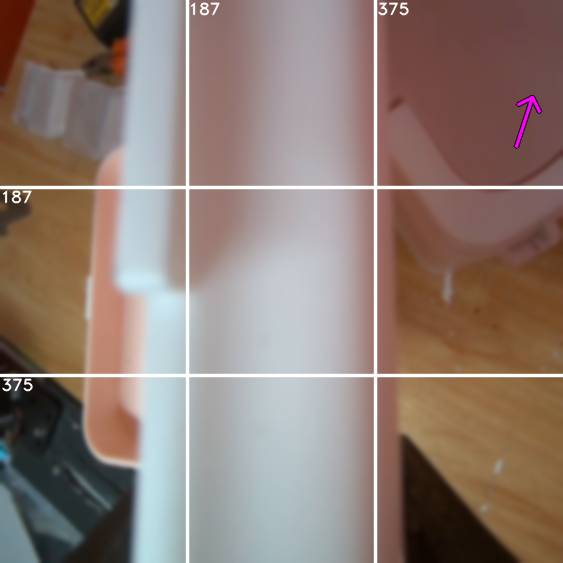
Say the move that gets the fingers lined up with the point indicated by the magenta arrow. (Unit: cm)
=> Right by 10.5 centimeters, up by 9.1 centimeters.
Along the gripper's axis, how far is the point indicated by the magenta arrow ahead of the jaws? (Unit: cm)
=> 9.5 centimeters.
